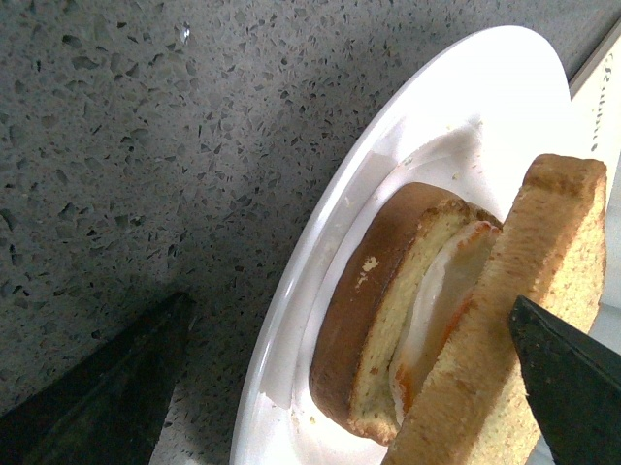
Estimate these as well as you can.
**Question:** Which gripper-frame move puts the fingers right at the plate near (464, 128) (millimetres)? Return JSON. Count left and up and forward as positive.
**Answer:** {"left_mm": -45, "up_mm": 32, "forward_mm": 60}

